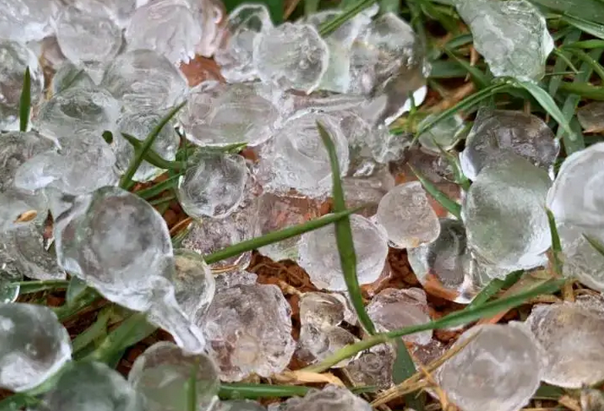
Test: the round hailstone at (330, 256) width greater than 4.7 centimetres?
nope
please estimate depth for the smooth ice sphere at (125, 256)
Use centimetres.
Looks like 27.2 centimetres.
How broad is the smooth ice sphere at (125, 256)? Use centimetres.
Close to 2.1 centimetres.
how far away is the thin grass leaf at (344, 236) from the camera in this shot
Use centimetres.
Estimated at 28.0 centimetres.
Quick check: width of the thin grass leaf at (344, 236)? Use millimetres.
Around 4 millimetres across.
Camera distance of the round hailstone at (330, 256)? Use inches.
Depth: 11.8 inches.
